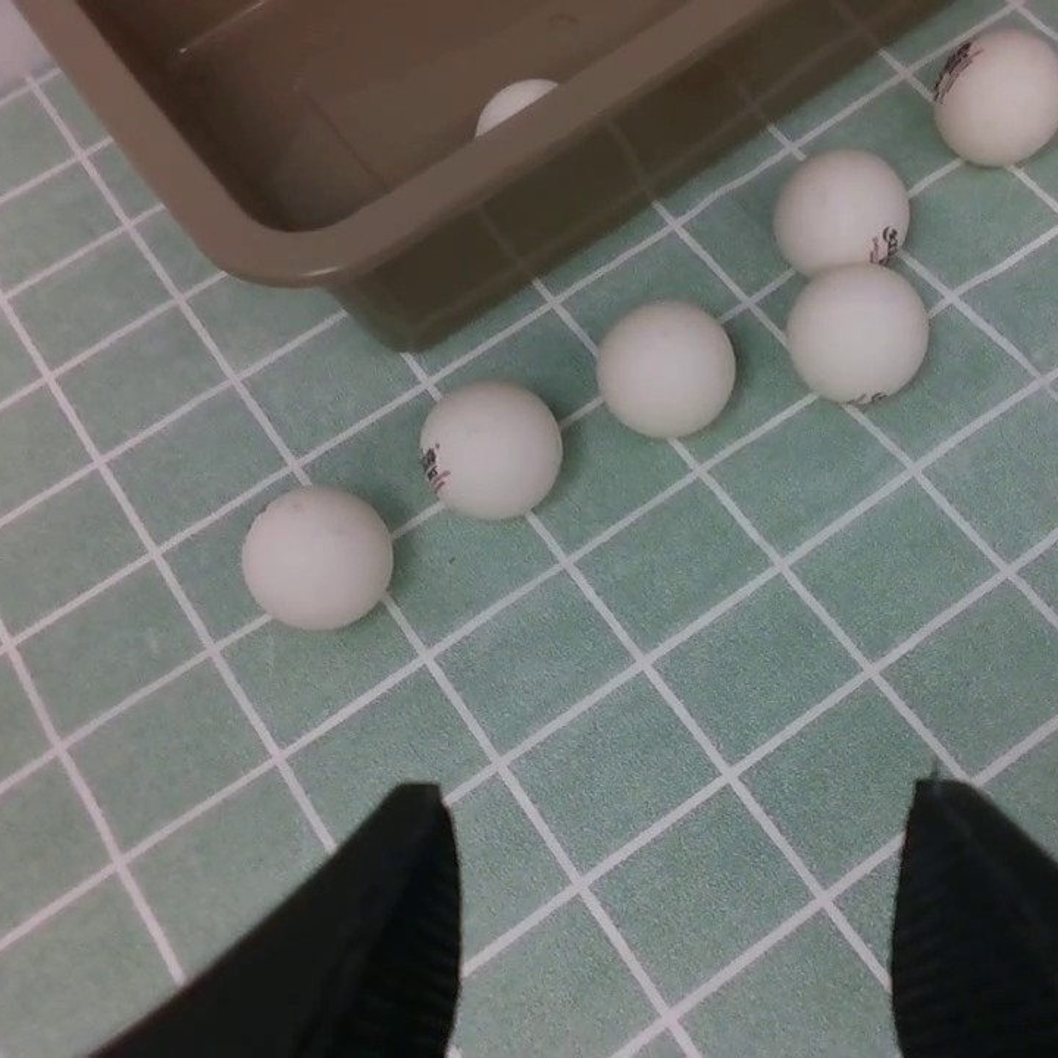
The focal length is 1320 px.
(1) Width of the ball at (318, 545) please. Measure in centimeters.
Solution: about 4.0 cm
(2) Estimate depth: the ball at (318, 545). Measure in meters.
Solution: about 0.352 m
